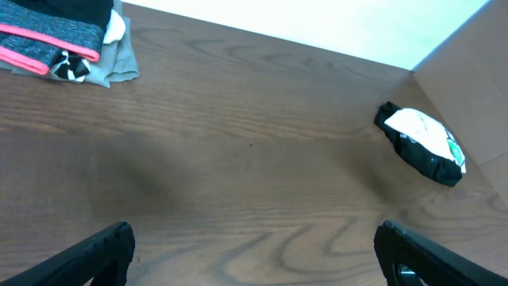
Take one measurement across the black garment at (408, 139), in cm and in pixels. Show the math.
Actual span ≈ 27.2 cm
Opposite edges: (378, 110), (454, 185)
Span in the image = √((454 − 378)² + (185 − 110)²) = 107 px
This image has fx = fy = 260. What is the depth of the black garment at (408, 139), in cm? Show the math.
Distance from the camera = focal length × actual span / span in the image = 260 × 27.2 / 107 = 66.1 cm
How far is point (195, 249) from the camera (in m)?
0.350
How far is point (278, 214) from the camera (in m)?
0.432
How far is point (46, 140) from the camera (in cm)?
34.6
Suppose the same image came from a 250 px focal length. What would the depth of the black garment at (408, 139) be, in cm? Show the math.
Distance from the camera = focal length × actual span / span in the image = 250 × 27.2 / 107 = 63.6 cm
